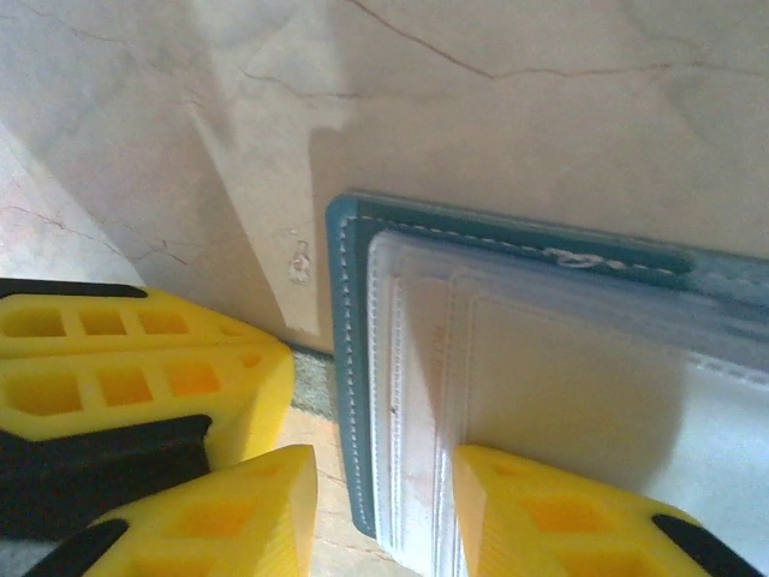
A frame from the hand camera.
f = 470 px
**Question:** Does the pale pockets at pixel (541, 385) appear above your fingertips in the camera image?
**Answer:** yes

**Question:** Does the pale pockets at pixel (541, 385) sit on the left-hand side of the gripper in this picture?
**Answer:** no

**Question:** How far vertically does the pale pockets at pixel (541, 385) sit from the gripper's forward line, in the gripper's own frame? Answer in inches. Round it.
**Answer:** up: 1 inch

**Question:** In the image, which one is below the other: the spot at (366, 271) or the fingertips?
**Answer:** the fingertips

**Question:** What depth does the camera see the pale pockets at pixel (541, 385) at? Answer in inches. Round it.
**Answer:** 3 inches

